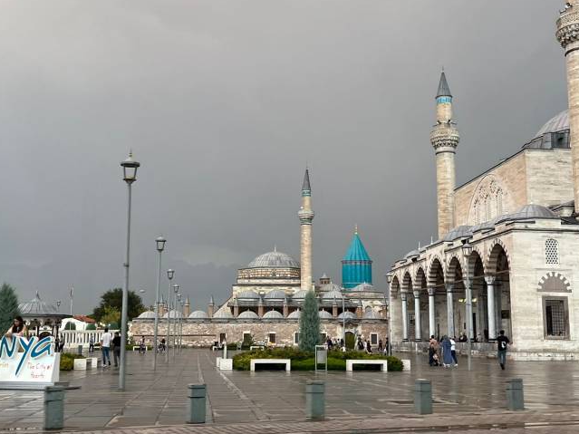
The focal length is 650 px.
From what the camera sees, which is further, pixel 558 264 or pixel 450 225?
pixel 450 225

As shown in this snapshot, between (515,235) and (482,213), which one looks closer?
(515,235)

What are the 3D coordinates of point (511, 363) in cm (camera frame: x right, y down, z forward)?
(1115, 739, 3300)

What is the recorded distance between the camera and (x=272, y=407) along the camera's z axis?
12.9 m

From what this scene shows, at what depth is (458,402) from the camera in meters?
13.9

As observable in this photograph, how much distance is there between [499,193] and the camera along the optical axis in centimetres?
5098

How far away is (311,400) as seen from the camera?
1108cm

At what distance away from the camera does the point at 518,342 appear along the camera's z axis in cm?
3667

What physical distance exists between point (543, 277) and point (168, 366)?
21.7 metres

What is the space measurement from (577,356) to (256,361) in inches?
803

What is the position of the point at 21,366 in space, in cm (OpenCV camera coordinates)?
(-660, 368, 1588)

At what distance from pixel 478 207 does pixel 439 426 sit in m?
47.1

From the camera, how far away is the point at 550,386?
18.4 meters

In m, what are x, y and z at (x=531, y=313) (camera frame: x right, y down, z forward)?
(13.63, 5.47, 37.04)

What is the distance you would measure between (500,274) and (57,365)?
3460 centimetres

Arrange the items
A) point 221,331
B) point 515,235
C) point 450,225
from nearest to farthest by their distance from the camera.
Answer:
1. point 515,235
2. point 450,225
3. point 221,331

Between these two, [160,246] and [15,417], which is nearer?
[15,417]

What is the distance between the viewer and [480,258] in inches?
1784

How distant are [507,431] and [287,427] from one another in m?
3.35

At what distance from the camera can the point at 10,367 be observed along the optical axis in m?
15.9

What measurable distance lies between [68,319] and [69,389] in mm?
38840

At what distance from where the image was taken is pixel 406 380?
68.1ft

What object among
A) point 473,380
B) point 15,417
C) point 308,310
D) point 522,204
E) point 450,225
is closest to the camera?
point 15,417
